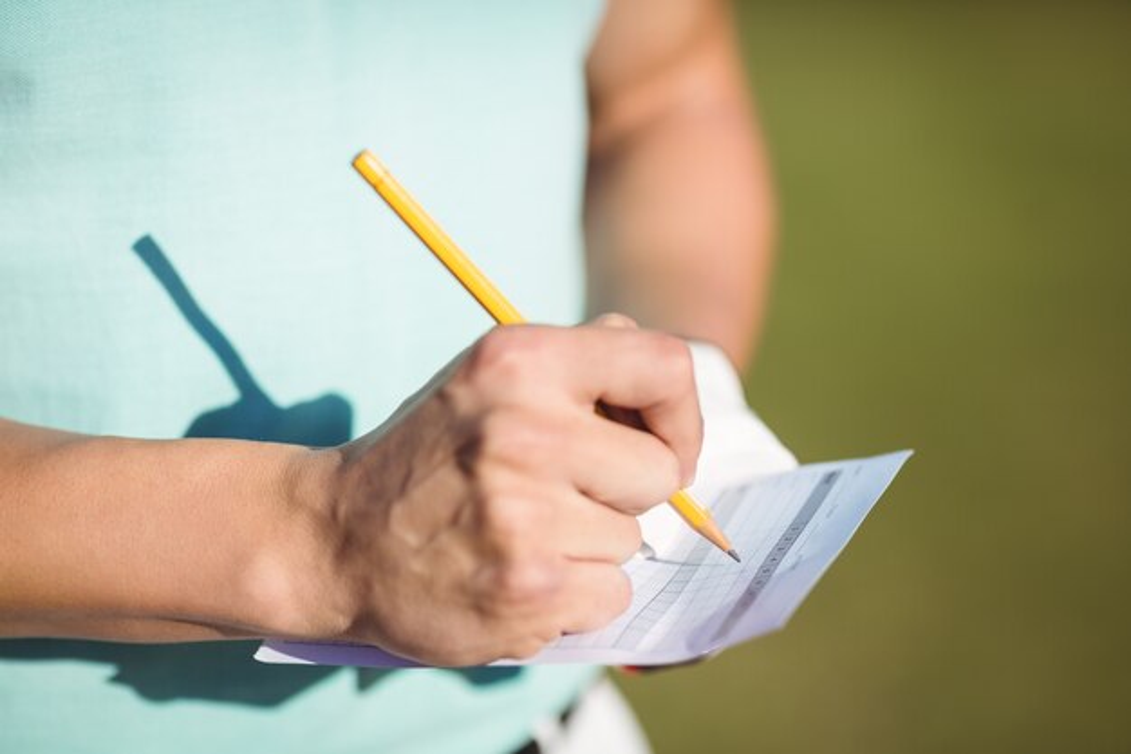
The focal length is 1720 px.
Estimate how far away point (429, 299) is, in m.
0.599
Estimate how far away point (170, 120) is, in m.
0.545
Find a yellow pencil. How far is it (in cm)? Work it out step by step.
Pixel: (495, 302)
Edge pixels: (358, 158), (738, 559)
Apparent size = sqrt((738 - 358)^2 + (559 - 158)^2) = 552 px
True size ≈ 16.4 cm
Distance from the camera = focal length * true size / apparent size = 1720 * 16.4 / 552 = 51.1 cm
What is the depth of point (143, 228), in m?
0.544
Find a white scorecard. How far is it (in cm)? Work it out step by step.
Pixel: (705, 575)
Edge pixels: (255, 657), (906, 456)
Apparent size = sqrt((906 - 255)^2 + (657 - 456)^2) = 681 px
True size ≈ 21.6 cm
Distance from the camera = focal length * true size / apparent size = 1720 * 21.6 / 681 = 54.6 cm
